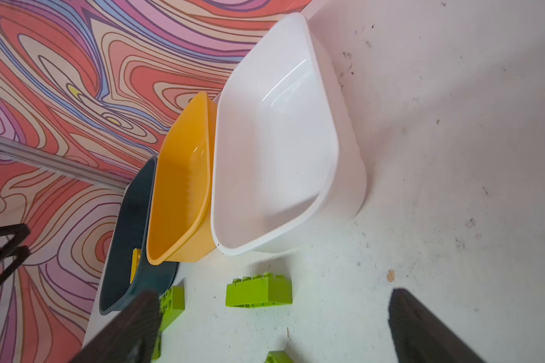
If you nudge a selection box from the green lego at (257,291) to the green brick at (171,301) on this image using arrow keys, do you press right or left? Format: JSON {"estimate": "left"}
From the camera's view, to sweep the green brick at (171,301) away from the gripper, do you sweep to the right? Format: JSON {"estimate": "no"}
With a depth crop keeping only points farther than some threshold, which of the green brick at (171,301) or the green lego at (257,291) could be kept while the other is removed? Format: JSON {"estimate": "the green brick"}
